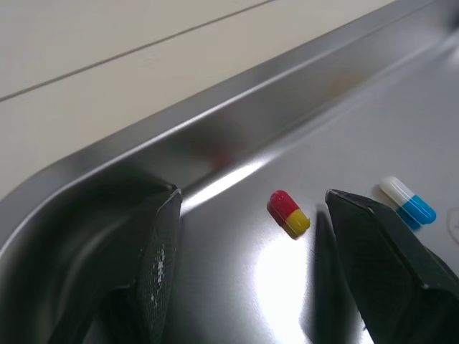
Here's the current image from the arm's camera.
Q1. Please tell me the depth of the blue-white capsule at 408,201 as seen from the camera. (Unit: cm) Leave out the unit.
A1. 11.2

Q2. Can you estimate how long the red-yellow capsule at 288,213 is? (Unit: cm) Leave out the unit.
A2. 1.9

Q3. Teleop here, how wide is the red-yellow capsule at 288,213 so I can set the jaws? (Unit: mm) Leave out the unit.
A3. 11

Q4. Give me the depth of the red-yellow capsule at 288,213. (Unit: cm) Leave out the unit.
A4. 10.8

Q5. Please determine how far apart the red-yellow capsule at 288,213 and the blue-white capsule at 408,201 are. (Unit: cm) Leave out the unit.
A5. 4.9

